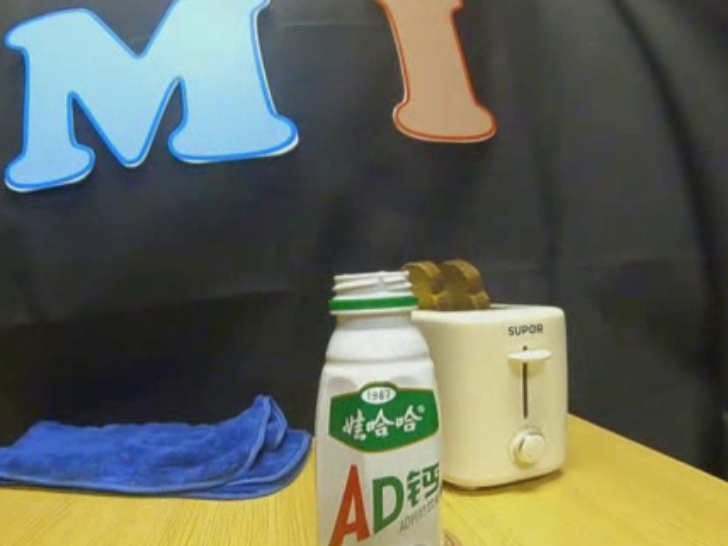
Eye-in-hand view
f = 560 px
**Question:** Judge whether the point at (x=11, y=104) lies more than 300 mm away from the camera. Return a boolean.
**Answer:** True

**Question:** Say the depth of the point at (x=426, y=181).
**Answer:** 684 mm

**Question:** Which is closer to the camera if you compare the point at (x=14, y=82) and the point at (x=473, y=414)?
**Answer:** The point at (x=473, y=414)

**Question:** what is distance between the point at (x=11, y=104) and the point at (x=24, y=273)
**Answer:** 260 mm

